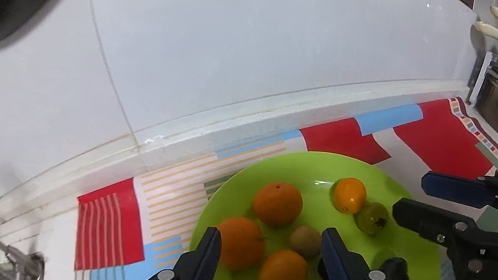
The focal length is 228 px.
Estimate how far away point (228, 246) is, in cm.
15.7
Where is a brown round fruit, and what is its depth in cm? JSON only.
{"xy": [306, 242], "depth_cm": 16.8}
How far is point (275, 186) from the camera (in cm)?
18.9
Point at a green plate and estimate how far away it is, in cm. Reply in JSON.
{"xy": [414, 256], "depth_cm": 16.3}
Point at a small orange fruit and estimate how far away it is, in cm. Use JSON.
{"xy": [283, 271], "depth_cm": 14.7}
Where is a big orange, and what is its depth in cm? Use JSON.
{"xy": [241, 247], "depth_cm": 15.7}
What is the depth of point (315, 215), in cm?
20.5
